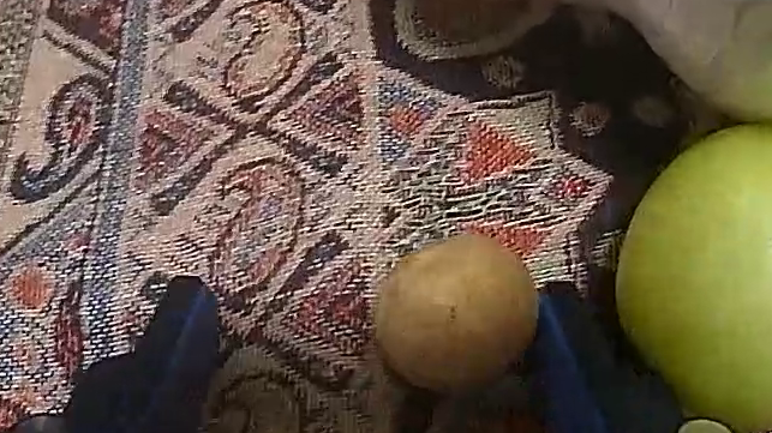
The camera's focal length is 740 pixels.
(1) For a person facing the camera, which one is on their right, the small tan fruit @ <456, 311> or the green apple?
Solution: the small tan fruit
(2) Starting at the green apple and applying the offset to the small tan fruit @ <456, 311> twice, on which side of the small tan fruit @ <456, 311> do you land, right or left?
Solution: left
